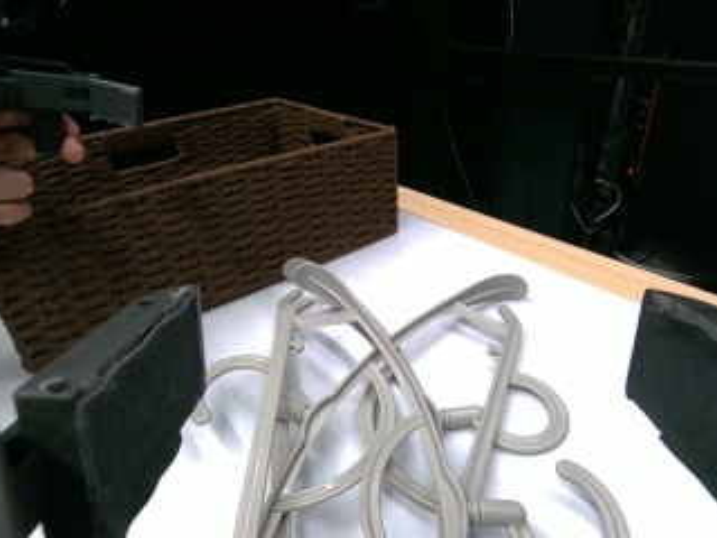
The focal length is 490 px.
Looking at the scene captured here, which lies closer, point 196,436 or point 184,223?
point 196,436

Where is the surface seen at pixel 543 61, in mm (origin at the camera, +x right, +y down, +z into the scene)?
(391, -439, 1020)

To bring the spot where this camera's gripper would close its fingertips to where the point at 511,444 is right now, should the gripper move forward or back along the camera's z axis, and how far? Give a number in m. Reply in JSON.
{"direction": "forward", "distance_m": 0.182}

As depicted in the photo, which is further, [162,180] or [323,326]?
[162,180]

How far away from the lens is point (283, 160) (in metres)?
0.44

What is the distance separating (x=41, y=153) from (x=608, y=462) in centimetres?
40.4

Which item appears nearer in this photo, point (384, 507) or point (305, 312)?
point (384, 507)

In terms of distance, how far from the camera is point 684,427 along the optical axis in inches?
3.17

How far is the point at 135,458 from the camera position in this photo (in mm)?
68

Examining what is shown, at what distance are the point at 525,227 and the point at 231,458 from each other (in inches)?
55.72

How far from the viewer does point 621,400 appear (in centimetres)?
32.2

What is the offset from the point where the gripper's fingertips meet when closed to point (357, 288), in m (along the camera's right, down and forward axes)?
(-0.012, 0.012, 0.356)

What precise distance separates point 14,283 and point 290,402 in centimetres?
22.1

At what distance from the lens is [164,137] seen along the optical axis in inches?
24.40

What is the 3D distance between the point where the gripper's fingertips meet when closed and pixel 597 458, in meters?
0.24

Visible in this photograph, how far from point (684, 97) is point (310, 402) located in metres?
1.56

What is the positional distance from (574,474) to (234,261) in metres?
0.32

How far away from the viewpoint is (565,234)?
4.932 ft

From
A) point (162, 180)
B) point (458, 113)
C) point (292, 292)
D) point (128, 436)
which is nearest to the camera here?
point (128, 436)

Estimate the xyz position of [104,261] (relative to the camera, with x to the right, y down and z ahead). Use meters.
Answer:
(-0.197, -0.006, 0.379)

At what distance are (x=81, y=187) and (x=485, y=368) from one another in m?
0.50

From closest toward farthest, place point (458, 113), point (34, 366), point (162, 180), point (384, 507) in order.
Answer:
point (384, 507), point (34, 366), point (162, 180), point (458, 113)

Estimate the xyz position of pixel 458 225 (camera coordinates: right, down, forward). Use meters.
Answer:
(0.120, -0.052, 0.583)

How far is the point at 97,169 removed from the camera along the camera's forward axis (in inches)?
22.70

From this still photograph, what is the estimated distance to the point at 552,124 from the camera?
1.45 m

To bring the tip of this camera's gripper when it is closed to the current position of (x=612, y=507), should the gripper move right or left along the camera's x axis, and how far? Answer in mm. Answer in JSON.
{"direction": "right", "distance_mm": 122}

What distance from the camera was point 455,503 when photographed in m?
0.25
